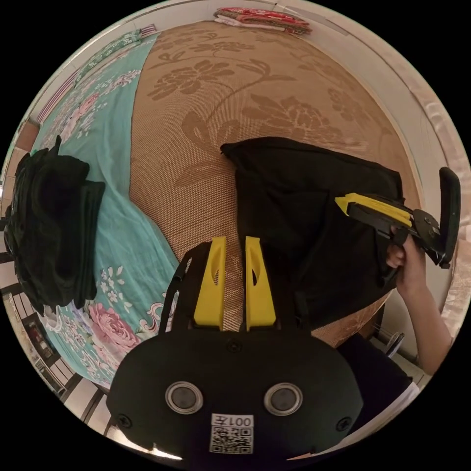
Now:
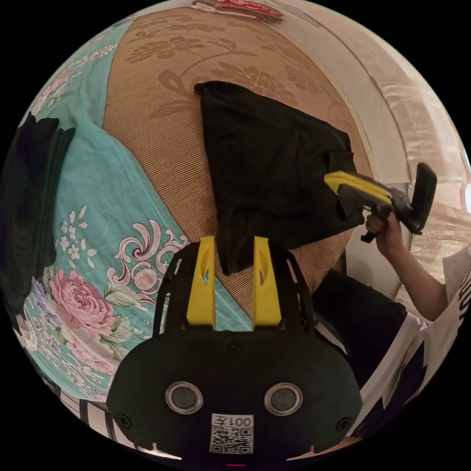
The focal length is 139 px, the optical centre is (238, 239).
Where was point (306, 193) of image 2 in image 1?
[343, 267]
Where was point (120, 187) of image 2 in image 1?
[150, 260]
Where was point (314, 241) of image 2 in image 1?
[340, 317]
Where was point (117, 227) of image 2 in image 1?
[150, 294]
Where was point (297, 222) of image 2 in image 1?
[324, 301]
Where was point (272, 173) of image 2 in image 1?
[305, 253]
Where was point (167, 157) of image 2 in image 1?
[192, 235]
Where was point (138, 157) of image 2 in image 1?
[165, 231]
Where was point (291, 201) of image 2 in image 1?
[323, 281]
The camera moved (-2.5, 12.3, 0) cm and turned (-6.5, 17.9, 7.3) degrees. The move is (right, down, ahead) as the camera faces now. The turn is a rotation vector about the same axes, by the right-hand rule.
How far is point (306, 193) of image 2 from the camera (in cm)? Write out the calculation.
Match in image 1: (343, 267)
Lens distortion: too large to triangulate
Estimated depth ≈ 31.7 cm
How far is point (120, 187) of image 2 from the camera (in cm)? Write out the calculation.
Match in image 1: (150, 260)
Lens distortion: too large to triangulate
Estimated depth ≈ 16.5 cm
